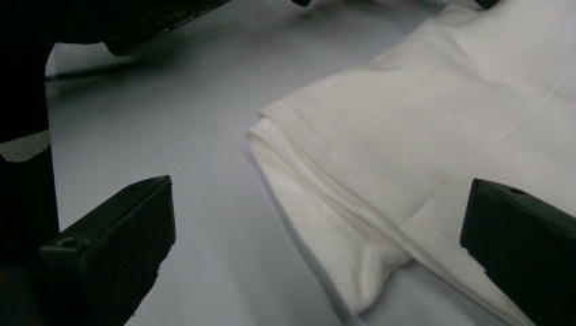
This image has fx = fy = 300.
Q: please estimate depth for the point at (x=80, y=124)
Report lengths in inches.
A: ~9.5 in
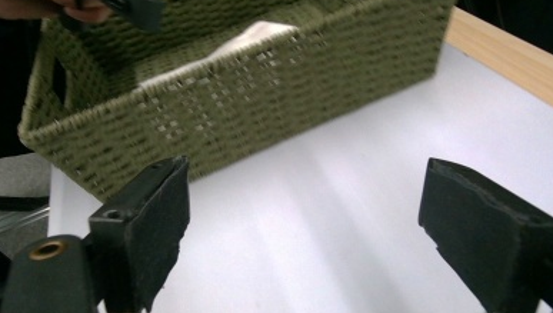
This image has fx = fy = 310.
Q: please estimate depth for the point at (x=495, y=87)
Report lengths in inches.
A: ~13.0 in
